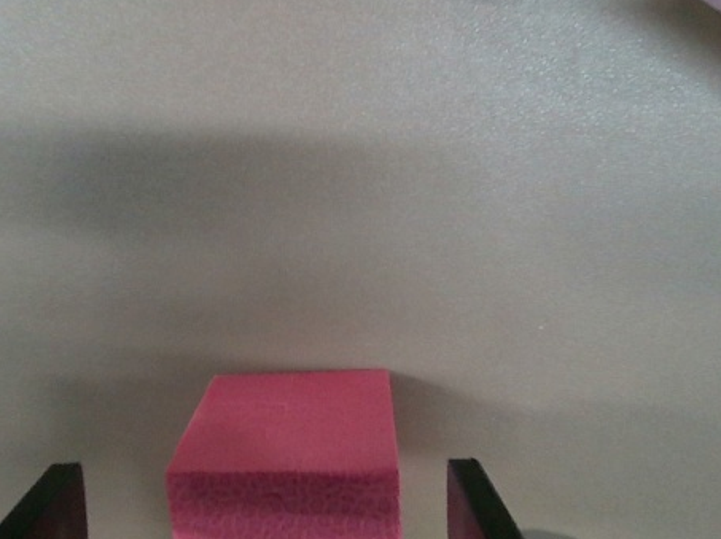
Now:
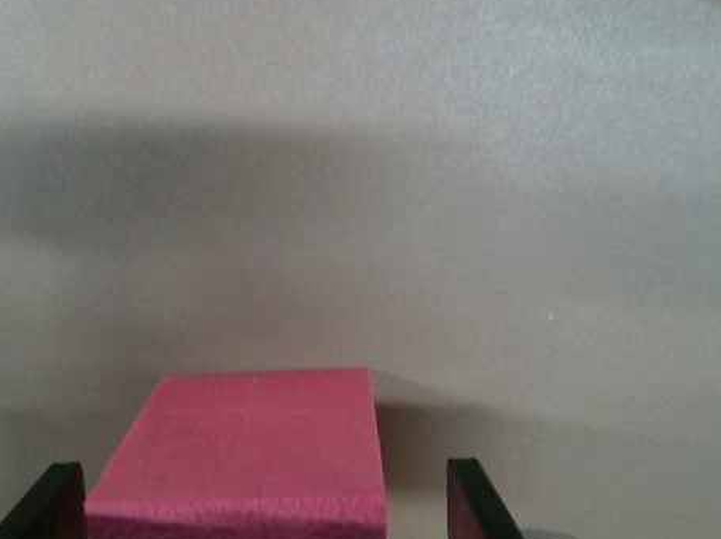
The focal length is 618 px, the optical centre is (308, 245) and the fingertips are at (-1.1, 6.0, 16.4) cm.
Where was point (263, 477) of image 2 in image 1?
[302, 455]
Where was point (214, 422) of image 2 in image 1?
[260, 411]
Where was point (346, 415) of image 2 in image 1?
[368, 409]
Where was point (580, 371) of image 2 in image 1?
[568, 373]
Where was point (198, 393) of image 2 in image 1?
[245, 388]
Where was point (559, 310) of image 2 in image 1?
[548, 322]
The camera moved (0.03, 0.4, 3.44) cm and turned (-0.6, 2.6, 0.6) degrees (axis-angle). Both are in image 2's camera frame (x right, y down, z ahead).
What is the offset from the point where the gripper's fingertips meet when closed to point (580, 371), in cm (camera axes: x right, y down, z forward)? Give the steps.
In image 1: (568, 373)
Lens distortion: small
Without the rotation = (568, 373) rotated by (0.6, -2.6, -0.6) degrees = (536, 362)
Parallax in x = 536 − 580 = -44 px
Pixels from centre = 536 − 308 = 228 px
Depth = (focal length × move right − pixels from centre × move ahead) ÷ parallax = (618 × 0.03 − 228 × 3.44) ÷ (-44) = (18.54 − 784.32) ÷ (-44) = -765.78 ÷ (-44) = 17.4 cm
Right of the camera = (x − centre x) × depth ÷ focal length = (580 − 308) × 17.4 ÷ 618 = 7.7 cm
Down from the camera = (y − centre y) × depth ÷ focal length = (371 − 245) × 17.4 ÷ 618 = 3.5 cm
From the fingertips = (right, down, depth) − fingertips = (7.7, 3.5, 17.4) − (-1.1, 6.0, 16.4) = (8.8, -2.5, 1.0) cm
Is that point where the fingertips would close? no
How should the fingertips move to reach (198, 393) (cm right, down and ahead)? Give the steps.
In image 1: (245, 388)
Lens distortion: small
Without the rotation = (245, 388) rotated by (0.6, -2.6, -0.6) degrees = (218, 383)
Parallax in x = 218 − 198 = 20 px
Pixels from centre = 218 − 308 = -90 px
Depth = (focal length × move right − pixels from centre × move ahead) ÷ parallax = (618 × 0.03 − (-90) × 3.44) ÷ 20 = (18.54 − (-309.6)) ÷ 20 = 328.14 ÷ 20 = 16.4 cm
Right of the camera = (x − centre x) × depth ÷ focal length = (198 − 308) × 16.4 ÷ 618 = -2.9 cm
Down from the camera = (y − centre y) × depth ÷ focal length = (393 − 245) × 16.4 ÷ 618 = 3.9 cm
From the fingertips = (right, down, depth) − fingertips = (-2.9, 3.9, 16.4) − (-1.1, 6.0, 16.4) = (-1.8, -2.1, 0.0) cm
Is that point where the fingertips would close? no
